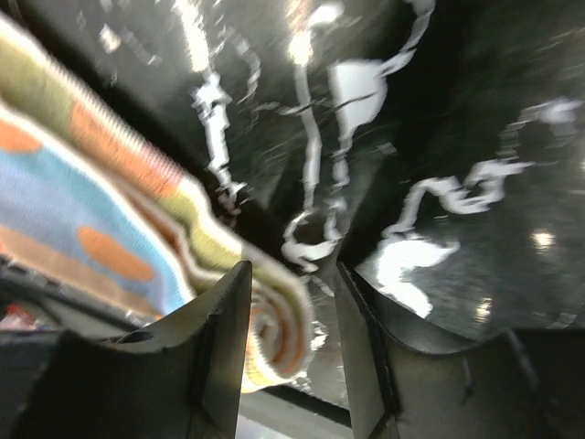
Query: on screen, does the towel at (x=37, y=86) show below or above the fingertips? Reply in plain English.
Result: In the image, the towel at (x=37, y=86) is above the fingertips.
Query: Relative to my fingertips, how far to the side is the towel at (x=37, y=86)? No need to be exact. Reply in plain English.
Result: 9cm left, approximately.
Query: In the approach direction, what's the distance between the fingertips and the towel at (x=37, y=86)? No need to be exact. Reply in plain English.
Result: The towel at (x=37, y=86) is 4cm ahead.
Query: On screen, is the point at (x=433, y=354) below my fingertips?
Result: Yes.
